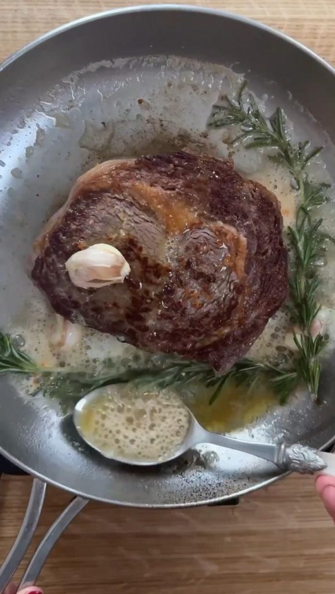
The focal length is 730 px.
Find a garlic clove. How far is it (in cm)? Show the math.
Location: (97, 267)
Endpoints: (67, 269), (128, 264)
Span in pixels = sqrt((128 - 67)^2 + (269 - 264)^2) = 61 px
Physical span: about 3.5 cm
Depth = focal length * physical span / span in pixels = 730 * 3.5 / 61 = 41.9 cm
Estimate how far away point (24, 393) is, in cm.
48.2
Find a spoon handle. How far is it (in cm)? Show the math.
Location: (275, 452)
Endpoints: (207, 437), (326, 464)
Span in pixels = sqrt((326 - 207)^2 + (464 - 437)^2) = 122 px
Physical span: about 7.3 cm
Depth = focal length * physical span / span in pixels = 730 * 7.3 / 122 = 43.7 cm
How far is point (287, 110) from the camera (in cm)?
49.3
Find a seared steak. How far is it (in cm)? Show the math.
Location: (170, 255)
Endpoints: (46, 228), (287, 280)
Span in pixels = sqrt((287 - 46)^2 + (280 - 228)^2) = 247 px
Physical span: about 14.6 cm
Depth = focal length * physical span / span in pixels = 730 * 14.6 / 247 = 43.1 cm
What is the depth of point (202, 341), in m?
0.448
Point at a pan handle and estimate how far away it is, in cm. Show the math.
Location: (50, 541)
Endpoints: (20, 589), (79, 497)
Span in pixels = sqrt((79 - 20)^2 + (589 - 497)^2) = 109 px
Physical span: about 6.6 cm
Depth = focal length * physical span / span in pixels = 730 * 6.6 / 109 = 44.2 cm
